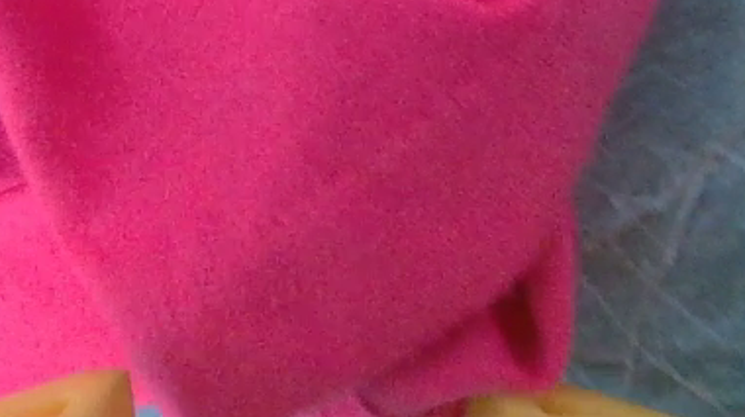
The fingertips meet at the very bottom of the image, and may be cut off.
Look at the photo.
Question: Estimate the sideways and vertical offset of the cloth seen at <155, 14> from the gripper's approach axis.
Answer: The sideways and vertical offset from the gripper's axis to the cloth seen at <155, 14> is 1.5 cm left and 4.6 cm up.

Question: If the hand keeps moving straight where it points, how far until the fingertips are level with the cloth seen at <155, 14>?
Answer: Roughly 1.0 cm ahead of the tips.

